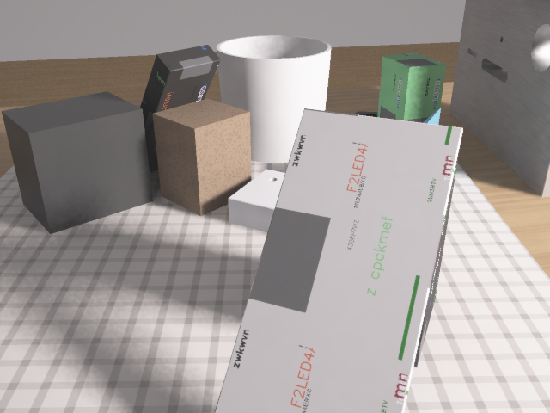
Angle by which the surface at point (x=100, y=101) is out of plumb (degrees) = 90
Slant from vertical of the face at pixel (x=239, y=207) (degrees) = 0
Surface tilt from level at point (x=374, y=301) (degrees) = 45
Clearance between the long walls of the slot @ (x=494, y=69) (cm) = 1
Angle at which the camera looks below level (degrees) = 27
